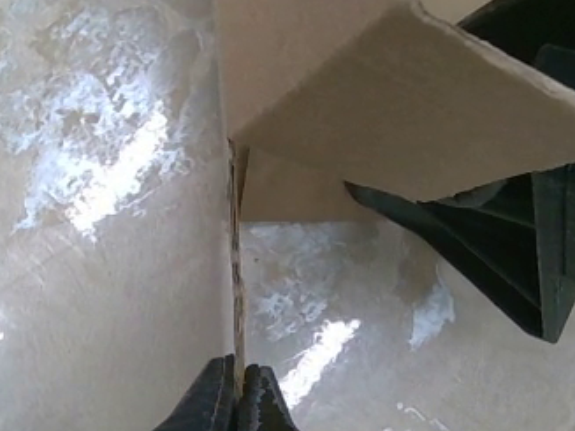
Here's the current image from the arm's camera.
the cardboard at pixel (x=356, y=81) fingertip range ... 7.6 centimetres.
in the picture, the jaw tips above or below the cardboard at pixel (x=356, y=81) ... Below.
